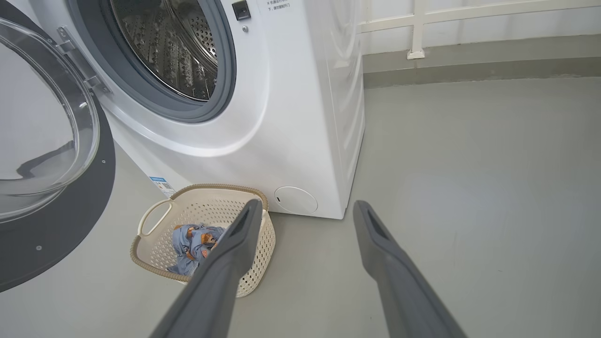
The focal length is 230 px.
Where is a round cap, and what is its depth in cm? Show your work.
Pixel: (296, 199)
Edges: (274, 197), (317, 203)
Span in pixels = √((317 − 274)² + (203 − 197)²) = 43 px
Real span ≈ 10.5 cm
Distance from the camera = focal length × real span / span in pixels = 230 × 10.5 / 43 = 56.2 cm
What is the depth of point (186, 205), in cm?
58.6
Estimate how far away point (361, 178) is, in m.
0.640
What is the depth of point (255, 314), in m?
0.440
